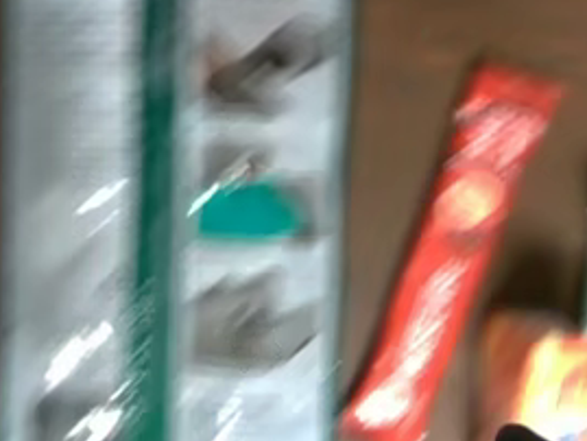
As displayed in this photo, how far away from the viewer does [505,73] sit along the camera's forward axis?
281 mm

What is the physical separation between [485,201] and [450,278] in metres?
0.032

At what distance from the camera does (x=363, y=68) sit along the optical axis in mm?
281

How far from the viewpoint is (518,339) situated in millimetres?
254

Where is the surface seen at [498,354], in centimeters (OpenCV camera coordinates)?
(7.4, 4.9, 26.8)

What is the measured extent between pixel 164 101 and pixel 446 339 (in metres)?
0.141

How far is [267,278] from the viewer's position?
0.870ft

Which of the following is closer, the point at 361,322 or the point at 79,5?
the point at 79,5

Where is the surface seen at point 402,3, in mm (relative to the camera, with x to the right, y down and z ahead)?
(41, -84, 280)

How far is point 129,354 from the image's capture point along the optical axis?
0.877 ft

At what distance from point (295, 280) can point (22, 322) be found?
0.354ft

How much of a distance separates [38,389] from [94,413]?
2.5 cm

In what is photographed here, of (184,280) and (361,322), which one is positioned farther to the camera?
(361,322)

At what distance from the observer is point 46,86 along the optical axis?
0.859ft

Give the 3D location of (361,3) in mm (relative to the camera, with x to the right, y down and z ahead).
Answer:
(25, -84, 279)

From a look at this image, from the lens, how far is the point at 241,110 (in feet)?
0.855

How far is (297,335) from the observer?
0.269 m

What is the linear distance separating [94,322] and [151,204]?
0.051m

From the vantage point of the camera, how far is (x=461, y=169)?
0.275 metres

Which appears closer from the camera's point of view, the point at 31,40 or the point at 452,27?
the point at 31,40

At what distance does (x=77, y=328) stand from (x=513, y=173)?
0.580 ft
